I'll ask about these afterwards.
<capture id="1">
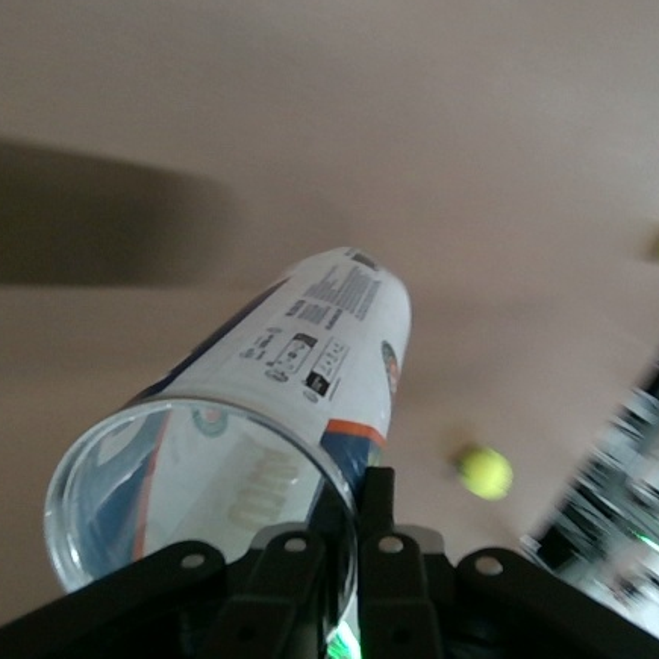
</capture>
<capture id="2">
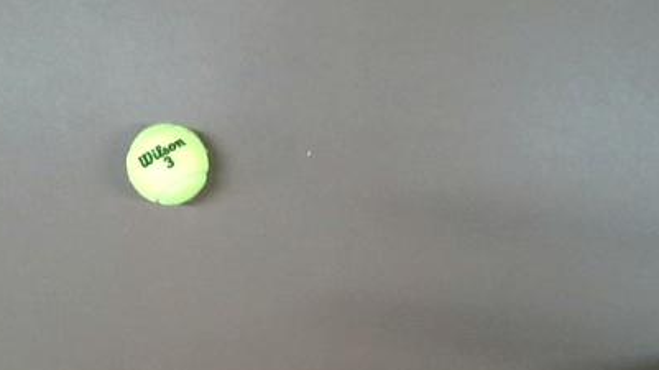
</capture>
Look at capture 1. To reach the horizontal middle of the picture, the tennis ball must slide left.
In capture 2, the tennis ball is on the left.
